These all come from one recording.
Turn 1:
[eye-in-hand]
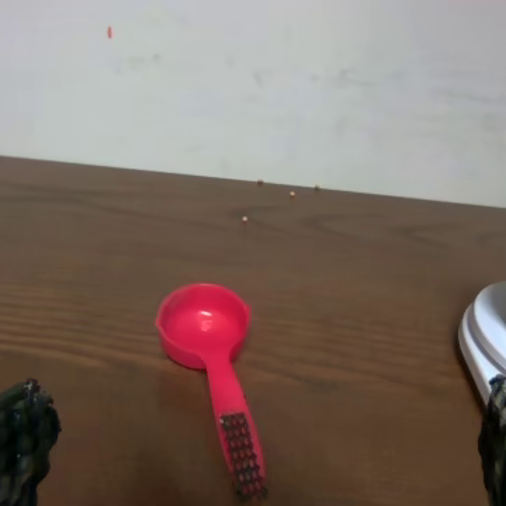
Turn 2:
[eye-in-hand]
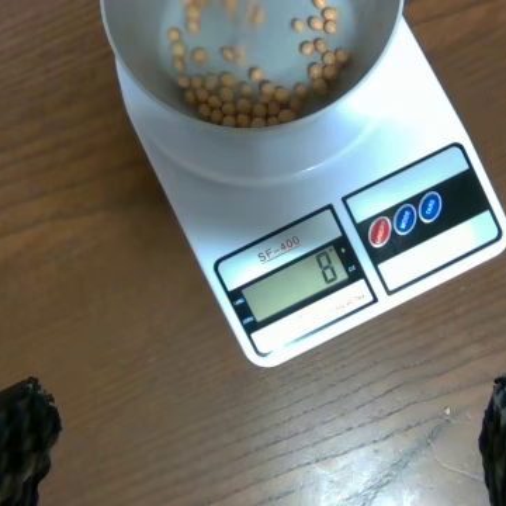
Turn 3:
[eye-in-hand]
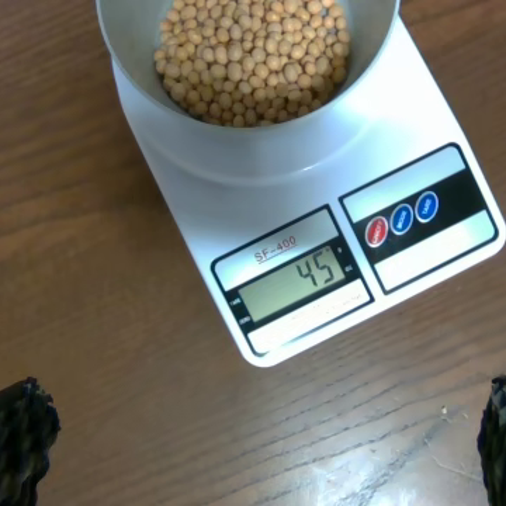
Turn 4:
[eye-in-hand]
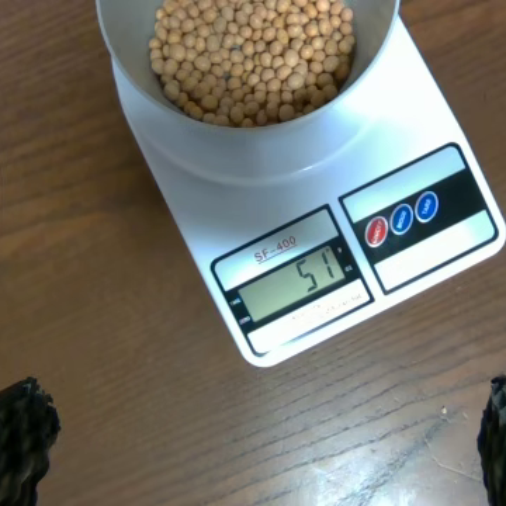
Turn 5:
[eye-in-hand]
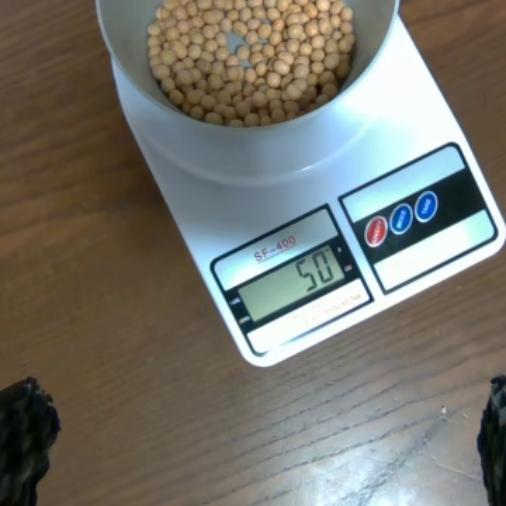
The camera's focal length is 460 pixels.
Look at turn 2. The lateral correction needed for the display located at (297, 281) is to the right.
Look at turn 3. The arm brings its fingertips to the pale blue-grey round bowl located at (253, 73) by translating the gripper 0 in to the left, 2 in up and 6 in forward.
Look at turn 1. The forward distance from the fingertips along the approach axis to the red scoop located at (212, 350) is 7 in.
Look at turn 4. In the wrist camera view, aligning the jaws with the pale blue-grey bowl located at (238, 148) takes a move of 1 in to the left and 1 in up.
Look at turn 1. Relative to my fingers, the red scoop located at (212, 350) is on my left.
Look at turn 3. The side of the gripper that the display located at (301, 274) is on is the right.
